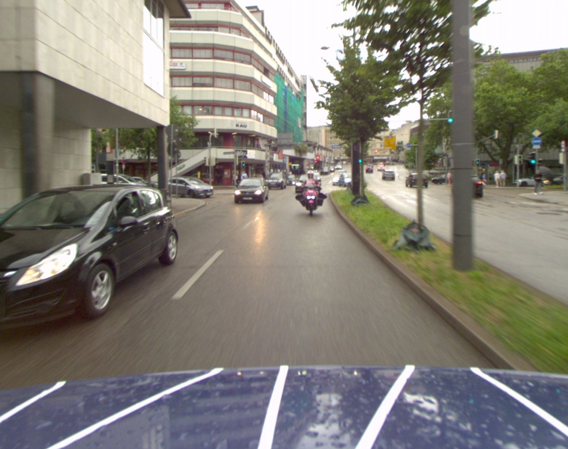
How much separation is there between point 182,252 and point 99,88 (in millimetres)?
6396

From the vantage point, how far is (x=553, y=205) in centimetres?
1993

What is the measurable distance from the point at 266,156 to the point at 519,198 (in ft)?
104

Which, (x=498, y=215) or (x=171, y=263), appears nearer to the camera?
(x=171, y=263)

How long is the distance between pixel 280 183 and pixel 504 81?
32490 millimetres

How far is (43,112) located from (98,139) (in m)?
26.9

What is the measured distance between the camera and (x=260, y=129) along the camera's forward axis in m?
48.6

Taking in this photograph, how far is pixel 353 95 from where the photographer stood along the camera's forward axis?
15245mm

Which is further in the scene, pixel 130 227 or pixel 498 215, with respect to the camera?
pixel 498 215

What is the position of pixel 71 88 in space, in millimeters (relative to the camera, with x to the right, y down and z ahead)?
(-5635, -3588, 9485)

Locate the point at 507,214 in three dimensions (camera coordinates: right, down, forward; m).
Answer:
(8.99, -0.45, 15.07)

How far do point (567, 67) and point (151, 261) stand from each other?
176ft

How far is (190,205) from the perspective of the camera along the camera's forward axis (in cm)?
1881

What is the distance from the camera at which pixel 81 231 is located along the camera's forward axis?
228 inches

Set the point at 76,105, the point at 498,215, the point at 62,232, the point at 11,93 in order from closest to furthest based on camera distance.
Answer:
the point at 62,232
the point at 11,93
the point at 76,105
the point at 498,215

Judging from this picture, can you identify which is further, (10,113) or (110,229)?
(10,113)

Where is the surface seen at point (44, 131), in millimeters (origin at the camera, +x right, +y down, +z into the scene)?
(-5671, -2206, 8580)

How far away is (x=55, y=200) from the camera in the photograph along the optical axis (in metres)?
5.37

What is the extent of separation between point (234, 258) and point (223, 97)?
40559 mm

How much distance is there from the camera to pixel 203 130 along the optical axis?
44.5 metres

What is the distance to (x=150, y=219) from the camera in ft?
21.3

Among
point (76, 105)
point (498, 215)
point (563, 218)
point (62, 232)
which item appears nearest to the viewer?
point (62, 232)

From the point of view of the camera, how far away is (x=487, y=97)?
39.7m
